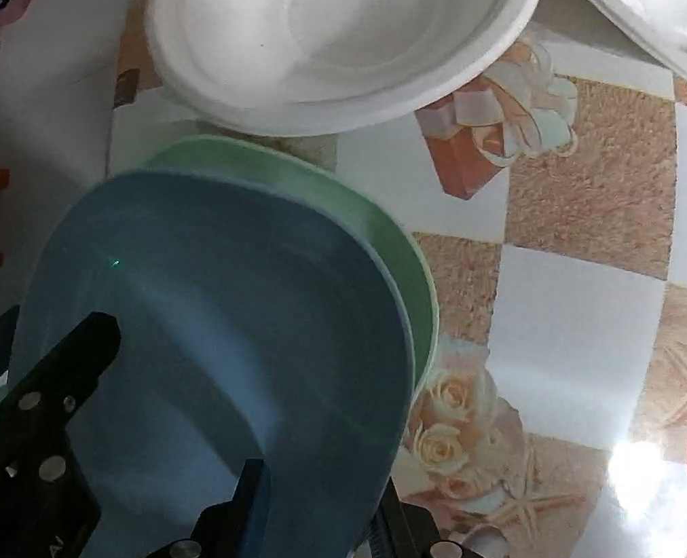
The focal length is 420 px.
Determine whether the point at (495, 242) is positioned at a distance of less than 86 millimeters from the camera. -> no
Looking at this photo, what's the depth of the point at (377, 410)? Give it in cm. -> ~10.0 centimeters
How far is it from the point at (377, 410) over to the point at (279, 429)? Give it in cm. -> ~3.5 centimeters
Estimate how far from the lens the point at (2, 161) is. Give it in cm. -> ~99.0 centimeters
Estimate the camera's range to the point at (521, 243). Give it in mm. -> ~133 millimeters
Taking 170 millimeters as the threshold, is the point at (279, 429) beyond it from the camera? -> no
